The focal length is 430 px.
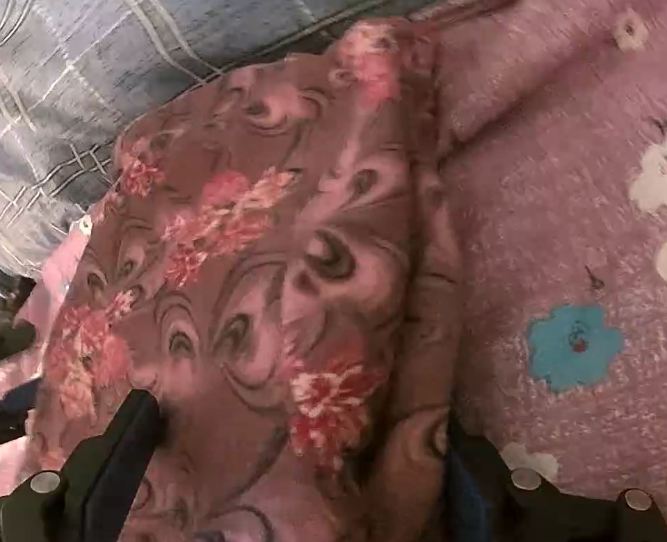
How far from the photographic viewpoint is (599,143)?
107 millimetres

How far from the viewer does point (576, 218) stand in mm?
105

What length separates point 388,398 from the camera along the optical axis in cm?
9.0

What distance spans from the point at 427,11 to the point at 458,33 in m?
0.031

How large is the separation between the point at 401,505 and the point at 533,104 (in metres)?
0.129

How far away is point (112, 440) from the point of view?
3.23 inches

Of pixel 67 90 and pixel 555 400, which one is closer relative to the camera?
pixel 555 400

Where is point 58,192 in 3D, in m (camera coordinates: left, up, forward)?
(0.256, 0.076, 0.338)

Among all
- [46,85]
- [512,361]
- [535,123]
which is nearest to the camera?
[512,361]

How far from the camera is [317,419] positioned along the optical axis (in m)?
0.081

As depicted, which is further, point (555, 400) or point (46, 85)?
point (46, 85)

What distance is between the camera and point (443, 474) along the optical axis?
0.083 m

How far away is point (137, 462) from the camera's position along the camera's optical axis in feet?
0.286

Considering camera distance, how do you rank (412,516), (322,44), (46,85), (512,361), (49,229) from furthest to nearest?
(49,229) > (46,85) > (322,44) > (512,361) > (412,516)

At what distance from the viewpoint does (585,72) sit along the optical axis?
0.390ft

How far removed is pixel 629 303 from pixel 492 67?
0.309 feet

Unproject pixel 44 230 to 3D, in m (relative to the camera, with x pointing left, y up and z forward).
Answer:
(0.314, 0.046, 0.390)

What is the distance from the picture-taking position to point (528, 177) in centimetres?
12.0

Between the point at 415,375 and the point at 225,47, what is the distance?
21.1cm

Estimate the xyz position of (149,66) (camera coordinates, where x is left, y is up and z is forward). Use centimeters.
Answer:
(11.4, 13.2, 23.3)

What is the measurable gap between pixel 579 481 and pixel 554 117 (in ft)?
0.350

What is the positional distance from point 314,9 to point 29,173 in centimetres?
31.4

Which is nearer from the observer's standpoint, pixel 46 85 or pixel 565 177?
pixel 565 177
